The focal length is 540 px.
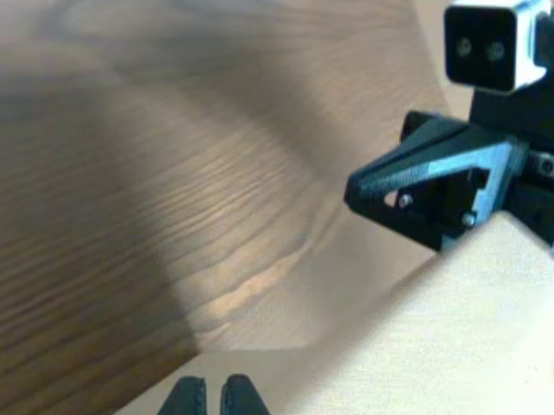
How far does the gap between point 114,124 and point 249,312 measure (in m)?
0.183

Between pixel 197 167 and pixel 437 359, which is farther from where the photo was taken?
pixel 197 167

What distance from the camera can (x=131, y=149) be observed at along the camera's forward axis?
37.1 centimetres

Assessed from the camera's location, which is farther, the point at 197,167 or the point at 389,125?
the point at 389,125

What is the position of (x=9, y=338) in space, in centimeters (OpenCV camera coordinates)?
(-14.7, 7.2, 27.7)

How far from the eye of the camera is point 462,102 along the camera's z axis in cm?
95.2

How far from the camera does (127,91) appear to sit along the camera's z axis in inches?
14.94

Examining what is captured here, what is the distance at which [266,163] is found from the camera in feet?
1.617

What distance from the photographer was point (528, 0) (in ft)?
0.850

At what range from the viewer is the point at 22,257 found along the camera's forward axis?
29.2 cm

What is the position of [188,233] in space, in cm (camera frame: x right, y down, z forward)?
(-6.7, 1.9, 39.9)

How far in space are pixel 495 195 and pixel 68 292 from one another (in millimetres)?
240

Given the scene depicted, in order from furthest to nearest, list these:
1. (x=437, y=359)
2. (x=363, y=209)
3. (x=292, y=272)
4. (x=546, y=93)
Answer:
(x=292, y=272), (x=546, y=93), (x=363, y=209), (x=437, y=359)

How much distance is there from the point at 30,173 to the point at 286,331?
0.256m

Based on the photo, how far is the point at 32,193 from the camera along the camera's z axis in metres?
0.305

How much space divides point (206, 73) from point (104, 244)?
0.188 metres

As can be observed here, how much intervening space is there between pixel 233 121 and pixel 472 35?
0.237 metres

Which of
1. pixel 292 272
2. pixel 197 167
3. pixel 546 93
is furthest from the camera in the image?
pixel 292 272

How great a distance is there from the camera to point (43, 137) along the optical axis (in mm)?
318

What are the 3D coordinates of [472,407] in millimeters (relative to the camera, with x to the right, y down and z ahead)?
(55, 57, 160)

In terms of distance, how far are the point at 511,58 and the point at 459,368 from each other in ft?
0.521

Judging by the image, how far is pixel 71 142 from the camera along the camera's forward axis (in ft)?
1.095

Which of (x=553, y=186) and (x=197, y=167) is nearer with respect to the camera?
(x=553, y=186)
